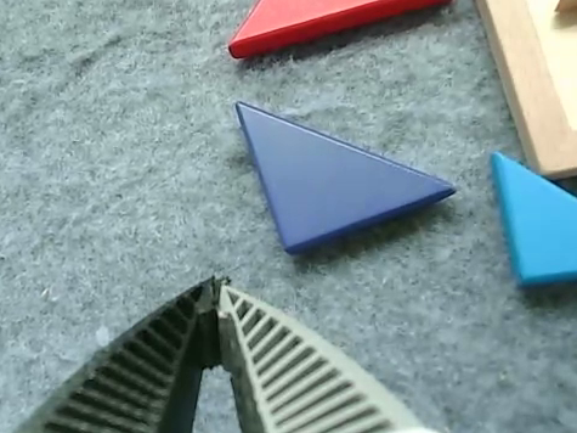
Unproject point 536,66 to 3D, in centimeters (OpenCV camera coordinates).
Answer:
(6.3, -3.8, 14.7)

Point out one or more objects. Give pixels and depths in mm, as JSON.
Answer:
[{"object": "dark blue triangle", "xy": [335, 184], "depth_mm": 147}, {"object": "light blue triangle", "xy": [554, 225], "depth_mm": 136}]

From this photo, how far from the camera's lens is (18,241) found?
17.3cm

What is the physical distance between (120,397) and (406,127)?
107 mm

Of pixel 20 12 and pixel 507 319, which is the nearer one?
pixel 507 319

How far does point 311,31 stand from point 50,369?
0.128 metres

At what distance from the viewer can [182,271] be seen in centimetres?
15.9

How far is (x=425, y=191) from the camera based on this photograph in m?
0.143

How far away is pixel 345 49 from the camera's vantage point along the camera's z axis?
167 millimetres

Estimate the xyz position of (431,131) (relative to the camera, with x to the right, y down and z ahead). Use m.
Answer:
(0.040, -0.023, 0.156)

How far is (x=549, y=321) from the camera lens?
5.45 inches

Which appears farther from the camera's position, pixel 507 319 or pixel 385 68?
pixel 385 68

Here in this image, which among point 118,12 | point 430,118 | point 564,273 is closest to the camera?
point 564,273

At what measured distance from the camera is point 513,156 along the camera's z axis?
15.1 cm

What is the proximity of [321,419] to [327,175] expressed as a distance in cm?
7.6

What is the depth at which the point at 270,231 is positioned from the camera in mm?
157

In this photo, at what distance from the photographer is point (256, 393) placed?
90 mm
